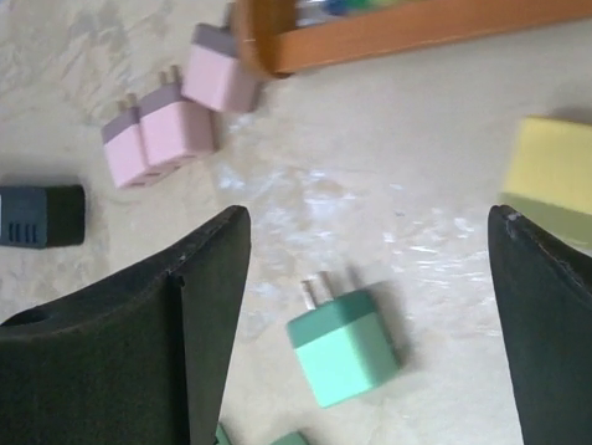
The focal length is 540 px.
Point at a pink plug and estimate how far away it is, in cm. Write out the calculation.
Pixel: (133, 172)
Endpoints: (114, 118), (144, 185)
Size in pixels = √((144 − 114)² + (185 − 118)²) = 73 px
Actual size ≈ 4.9 cm
Distance from the camera = focal length × actual size / size in pixels = 540 × 4.9 / 73 = 36.2 cm
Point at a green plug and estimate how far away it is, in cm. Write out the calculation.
Pixel: (340, 339)
Endpoints: (297, 352), (379, 317)
Size in pixels = √((379 − 297)² + (352 − 317)²) = 89 px
Actual size ≈ 4.5 cm
Distance from the camera = focal length × actual size / size in pixels = 540 × 4.5 / 89 = 27.3 cm
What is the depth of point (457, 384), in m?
0.25
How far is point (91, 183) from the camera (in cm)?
42.1
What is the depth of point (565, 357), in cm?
9.2
